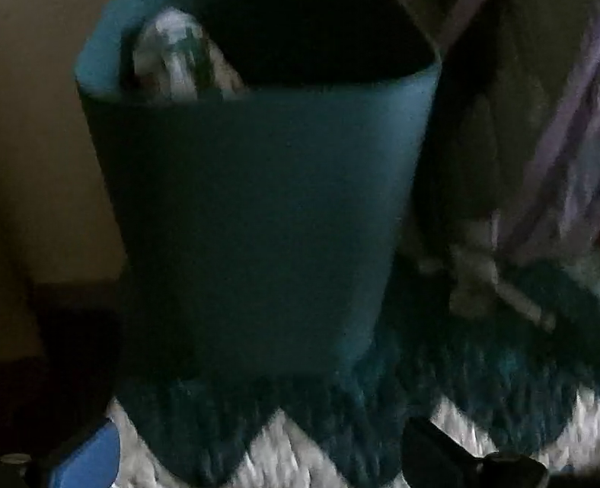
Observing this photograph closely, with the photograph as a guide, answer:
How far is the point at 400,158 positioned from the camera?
1.082 feet

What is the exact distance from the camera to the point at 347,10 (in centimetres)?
45.1

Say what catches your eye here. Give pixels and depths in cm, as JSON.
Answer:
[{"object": "teal bin", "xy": [260, 179], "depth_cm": 31.6}, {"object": "printed wrapper", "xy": [180, 53], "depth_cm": 40.9}, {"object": "purple backpack", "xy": [564, 103], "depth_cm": 43.5}, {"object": "zigzag rug", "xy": [352, 438], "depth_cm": 45.0}]

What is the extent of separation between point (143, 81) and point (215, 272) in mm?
177

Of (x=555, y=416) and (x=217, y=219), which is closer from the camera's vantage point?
(x=217, y=219)

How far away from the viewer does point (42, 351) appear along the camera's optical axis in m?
0.93

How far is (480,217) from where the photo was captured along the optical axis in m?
0.51

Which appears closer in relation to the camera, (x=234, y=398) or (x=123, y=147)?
(x=123, y=147)

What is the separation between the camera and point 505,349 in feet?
1.69

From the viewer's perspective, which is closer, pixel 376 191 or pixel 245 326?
pixel 376 191

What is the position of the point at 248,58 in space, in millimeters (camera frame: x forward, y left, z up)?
(488, 44, 167)

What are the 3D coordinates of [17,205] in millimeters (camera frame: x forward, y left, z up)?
(817, 446, 67)

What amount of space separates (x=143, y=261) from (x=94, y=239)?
0.57 meters

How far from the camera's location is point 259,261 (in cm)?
36.6

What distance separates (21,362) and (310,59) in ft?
2.54

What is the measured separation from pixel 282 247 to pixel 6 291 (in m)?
0.65

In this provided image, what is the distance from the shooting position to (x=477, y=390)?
483mm

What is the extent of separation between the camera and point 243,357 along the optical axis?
1.475 ft
